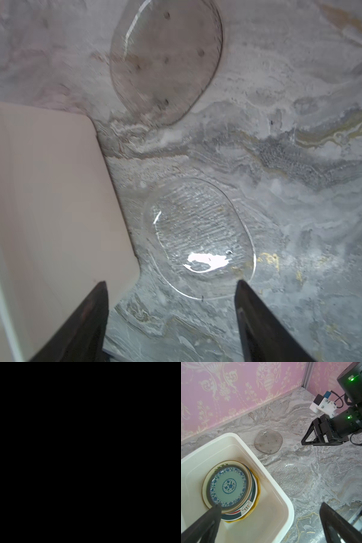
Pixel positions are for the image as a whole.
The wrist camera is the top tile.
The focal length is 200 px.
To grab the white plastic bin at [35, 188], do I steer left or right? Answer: left
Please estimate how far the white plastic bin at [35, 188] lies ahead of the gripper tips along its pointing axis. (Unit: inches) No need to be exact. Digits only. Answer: 5
